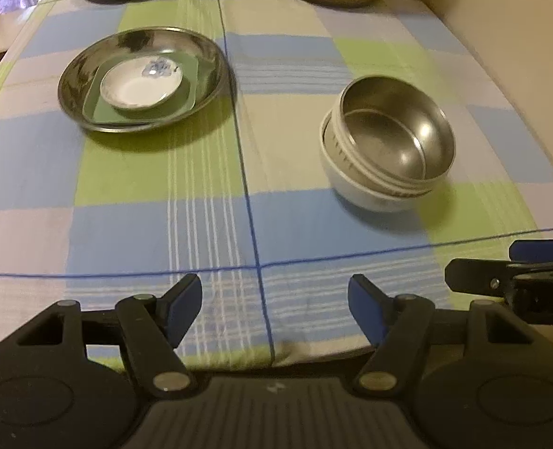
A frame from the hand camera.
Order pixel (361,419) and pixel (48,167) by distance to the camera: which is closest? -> Pixel (361,419)
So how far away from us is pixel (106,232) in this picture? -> 299 millimetres
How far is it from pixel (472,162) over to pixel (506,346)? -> 395 millimetres
